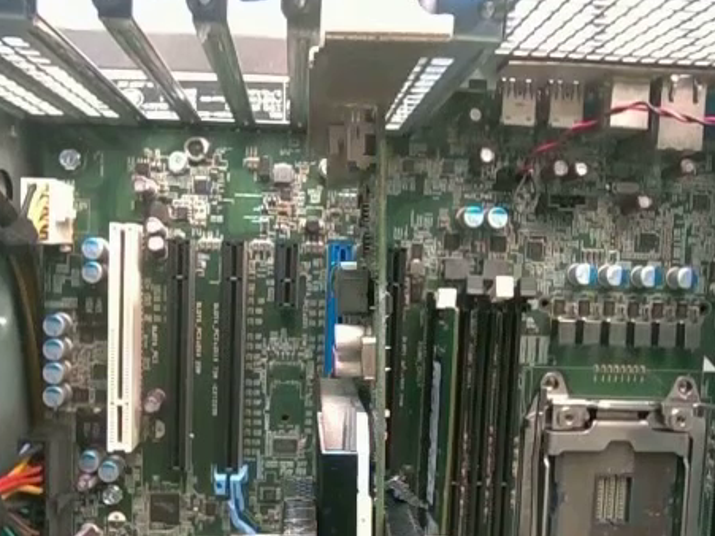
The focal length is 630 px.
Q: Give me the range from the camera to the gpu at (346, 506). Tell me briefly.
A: About 12.1 centimeters.
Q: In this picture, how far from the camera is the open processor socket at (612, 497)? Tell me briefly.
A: Looks like 25.7 centimeters.
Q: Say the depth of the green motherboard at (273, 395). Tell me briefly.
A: About 24.5 centimeters.
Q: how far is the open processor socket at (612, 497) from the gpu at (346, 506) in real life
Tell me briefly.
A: 18.0 centimeters
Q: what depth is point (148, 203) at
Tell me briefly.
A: 23.9 centimeters or so.
